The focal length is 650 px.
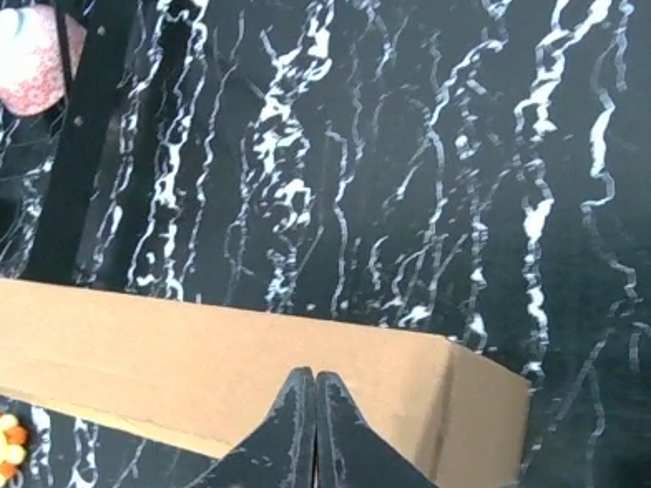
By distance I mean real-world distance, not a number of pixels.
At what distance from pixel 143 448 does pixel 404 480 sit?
17.99 inches

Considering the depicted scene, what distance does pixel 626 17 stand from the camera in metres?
0.460

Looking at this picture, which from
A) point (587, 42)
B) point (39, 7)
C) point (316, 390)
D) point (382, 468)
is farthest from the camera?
point (39, 7)

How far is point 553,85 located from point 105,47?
0.401 metres

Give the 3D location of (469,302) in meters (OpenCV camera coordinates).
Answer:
(0.095, 0.039, 0.431)

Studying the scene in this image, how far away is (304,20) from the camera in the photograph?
0.588 metres

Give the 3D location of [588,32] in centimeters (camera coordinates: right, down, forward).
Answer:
(18.4, -14.8, 46.8)

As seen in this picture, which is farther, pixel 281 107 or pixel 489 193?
pixel 281 107

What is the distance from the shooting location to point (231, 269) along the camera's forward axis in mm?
522

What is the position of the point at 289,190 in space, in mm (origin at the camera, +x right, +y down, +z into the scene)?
(-29, -42, 527)

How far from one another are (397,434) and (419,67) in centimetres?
36.7

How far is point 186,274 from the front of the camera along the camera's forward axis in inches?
21.21

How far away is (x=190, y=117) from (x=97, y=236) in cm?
13.9

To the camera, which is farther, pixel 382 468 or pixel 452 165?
pixel 452 165

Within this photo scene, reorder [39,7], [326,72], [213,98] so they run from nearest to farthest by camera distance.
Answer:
1. [326,72]
2. [213,98]
3. [39,7]

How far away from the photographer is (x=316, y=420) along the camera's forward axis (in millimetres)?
112

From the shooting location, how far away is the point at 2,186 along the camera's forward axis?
0.684 m

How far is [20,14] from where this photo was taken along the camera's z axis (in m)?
0.634

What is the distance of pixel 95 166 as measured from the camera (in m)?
0.595

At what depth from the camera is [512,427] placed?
1.134 ft

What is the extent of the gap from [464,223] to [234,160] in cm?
21.2

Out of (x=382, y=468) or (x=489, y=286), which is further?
(x=489, y=286)

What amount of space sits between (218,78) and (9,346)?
1.167 ft
